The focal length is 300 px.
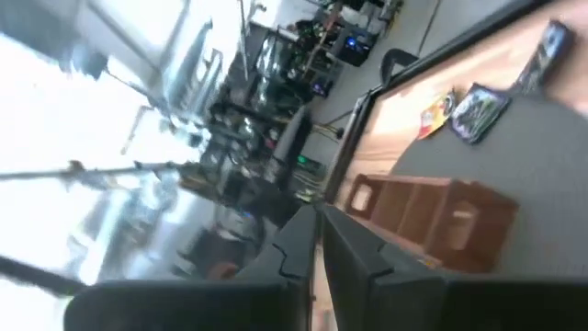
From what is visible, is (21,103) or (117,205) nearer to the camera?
(21,103)

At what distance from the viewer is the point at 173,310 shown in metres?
0.04

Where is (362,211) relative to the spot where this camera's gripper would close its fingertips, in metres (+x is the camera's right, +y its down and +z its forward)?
(0.104, 0.053, 0.372)

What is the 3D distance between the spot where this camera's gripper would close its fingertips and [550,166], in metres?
0.24

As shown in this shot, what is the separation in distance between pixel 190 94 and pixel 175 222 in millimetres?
1996

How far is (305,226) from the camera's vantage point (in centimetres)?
8.4

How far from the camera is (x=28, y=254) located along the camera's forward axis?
3.69 metres

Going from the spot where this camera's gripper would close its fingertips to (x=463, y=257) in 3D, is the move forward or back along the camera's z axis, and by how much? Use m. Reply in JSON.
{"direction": "forward", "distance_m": 0.143}

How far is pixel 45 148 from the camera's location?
361.1 cm

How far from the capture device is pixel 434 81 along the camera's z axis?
1.661ft

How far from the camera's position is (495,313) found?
3.6 centimetres

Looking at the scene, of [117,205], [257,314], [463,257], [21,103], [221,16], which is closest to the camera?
[257,314]

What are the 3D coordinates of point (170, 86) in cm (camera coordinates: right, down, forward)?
(-182.4, -121.9, 447.4)

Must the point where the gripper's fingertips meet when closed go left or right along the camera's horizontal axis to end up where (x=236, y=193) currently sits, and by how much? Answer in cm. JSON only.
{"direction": "left", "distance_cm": 12.8}

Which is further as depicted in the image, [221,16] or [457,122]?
[221,16]

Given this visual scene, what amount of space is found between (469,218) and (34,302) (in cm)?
396.3

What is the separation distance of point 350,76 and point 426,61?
4.97 metres

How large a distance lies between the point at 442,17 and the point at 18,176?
504.8 cm

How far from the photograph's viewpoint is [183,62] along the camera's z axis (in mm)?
4491

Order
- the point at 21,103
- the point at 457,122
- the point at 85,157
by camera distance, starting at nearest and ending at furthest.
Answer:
1. the point at 457,122
2. the point at 21,103
3. the point at 85,157

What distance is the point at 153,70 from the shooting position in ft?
14.15

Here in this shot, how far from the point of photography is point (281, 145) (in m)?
1.11

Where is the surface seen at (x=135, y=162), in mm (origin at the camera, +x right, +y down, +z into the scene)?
(-2279, -80, 4336)

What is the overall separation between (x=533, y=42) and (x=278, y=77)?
4.79 m

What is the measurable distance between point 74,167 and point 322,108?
155.13 inches

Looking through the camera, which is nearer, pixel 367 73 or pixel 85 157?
pixel 85 157

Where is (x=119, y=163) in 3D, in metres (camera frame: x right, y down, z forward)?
(-2.533, -0.068, 4.375)
